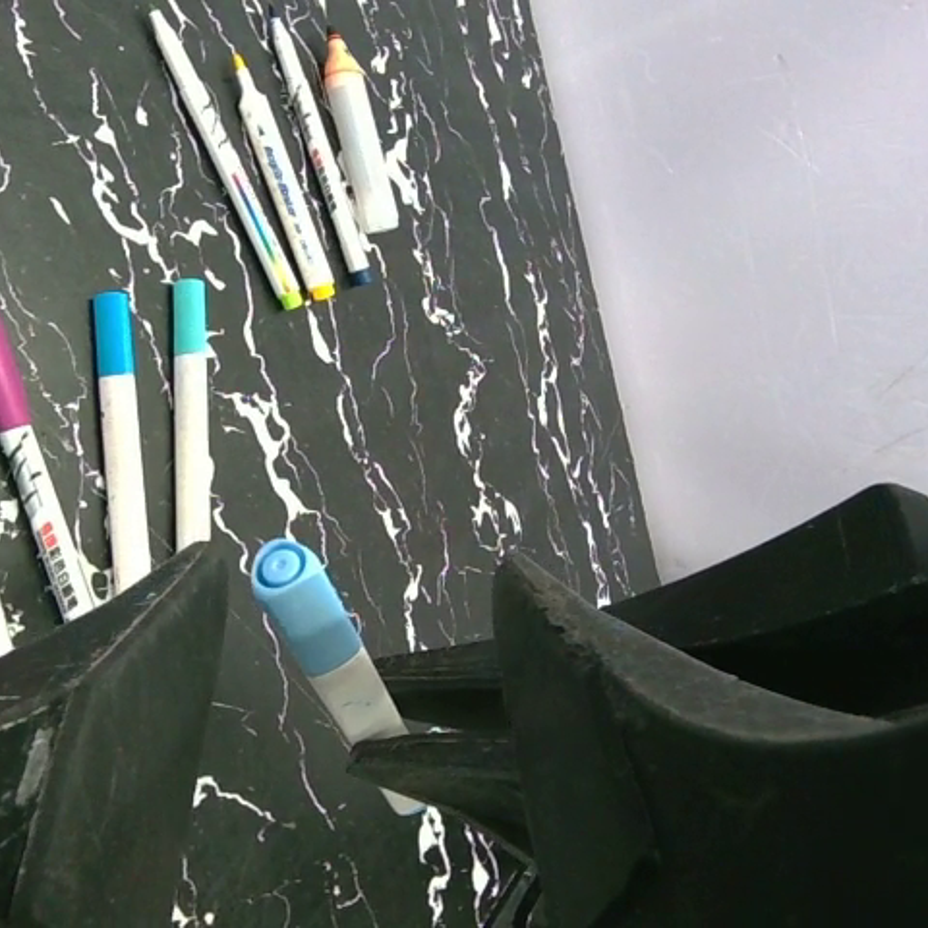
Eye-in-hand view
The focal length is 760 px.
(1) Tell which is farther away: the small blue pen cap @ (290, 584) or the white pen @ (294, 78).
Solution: the white pen
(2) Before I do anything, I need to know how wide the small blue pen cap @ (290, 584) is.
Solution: 1.2 centimetres
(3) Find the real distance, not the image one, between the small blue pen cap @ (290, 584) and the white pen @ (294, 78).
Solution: 30.4 centimetres
